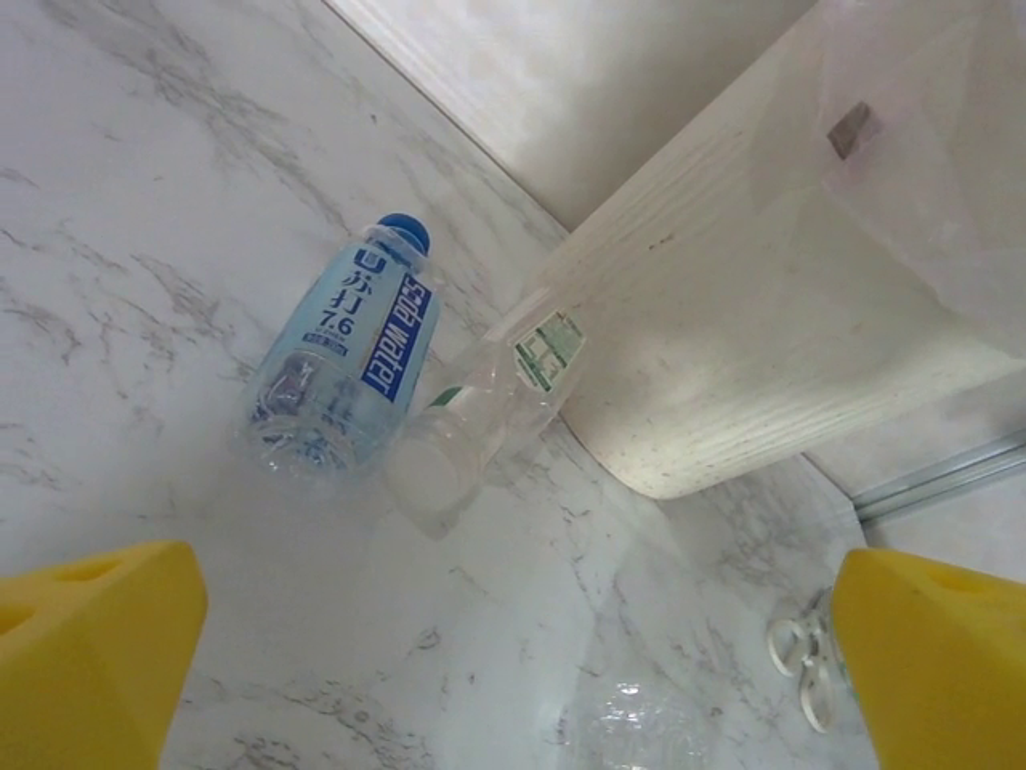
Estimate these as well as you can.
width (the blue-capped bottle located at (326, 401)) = 5.6 cm
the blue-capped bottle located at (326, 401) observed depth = 22.6 cm
